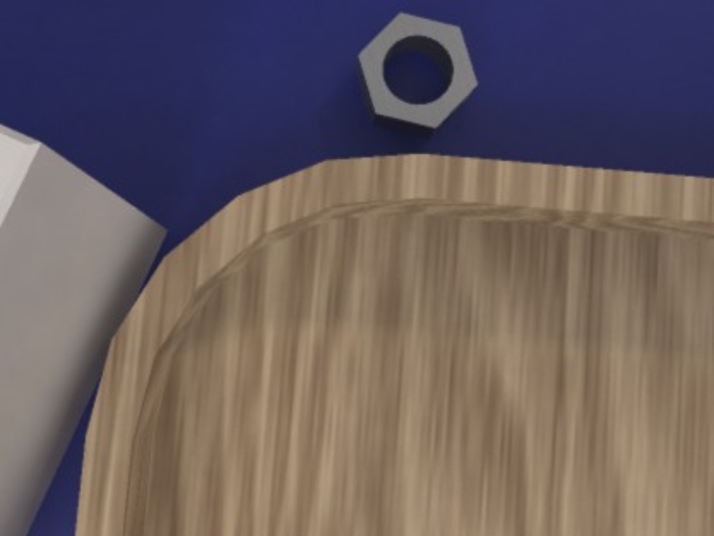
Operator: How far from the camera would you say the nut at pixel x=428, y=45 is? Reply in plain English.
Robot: That's 17.1 centimeters.
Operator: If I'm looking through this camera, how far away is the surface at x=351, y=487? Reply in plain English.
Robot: That's 16.8 centimeters.
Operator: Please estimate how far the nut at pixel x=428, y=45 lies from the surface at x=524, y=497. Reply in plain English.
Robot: They're about 8.4 centimeters apart.
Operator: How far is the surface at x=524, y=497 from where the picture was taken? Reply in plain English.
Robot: Roughly 16.9 centimeters.
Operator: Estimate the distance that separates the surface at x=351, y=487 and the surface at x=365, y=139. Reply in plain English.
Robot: approx 6.4 centimeters
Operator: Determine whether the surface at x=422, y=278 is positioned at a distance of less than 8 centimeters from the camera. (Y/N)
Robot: N
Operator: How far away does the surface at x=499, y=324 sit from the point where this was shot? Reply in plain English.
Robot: About 17.1 centimeters from the camera.
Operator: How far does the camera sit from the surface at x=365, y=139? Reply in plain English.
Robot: The surface at x=365, y=139 sits about 17.5 centimeters away.
